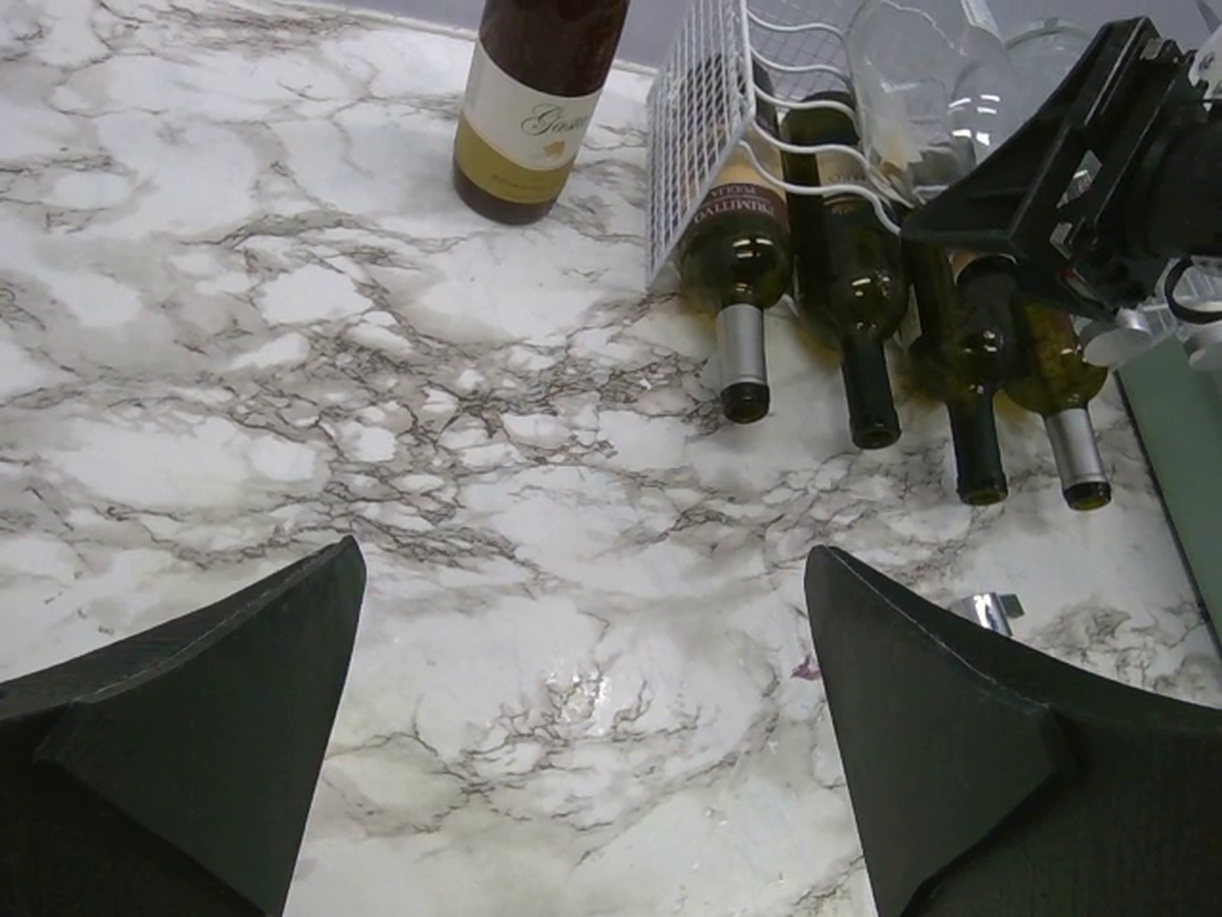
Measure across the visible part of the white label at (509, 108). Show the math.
Physical size ~ 7.0 cm
Opposite edges: (466, 91), (581, 138)
Size in pixels = sqrt((581 - 466)**2 + (138 - 91)**2) = 124 px
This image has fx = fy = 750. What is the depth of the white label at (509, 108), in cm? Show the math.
Depth = focal length * physical size / size in pixels = 750 * 7.0 / 124 = 42.3 cm
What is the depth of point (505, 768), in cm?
34.6
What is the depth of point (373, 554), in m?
0.368
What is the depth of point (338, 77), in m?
0.501
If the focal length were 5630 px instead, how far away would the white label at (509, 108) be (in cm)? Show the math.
Depth = focal length * physical size / size in pixels = 5630 * 7.0 / 124 = 317.8 cm
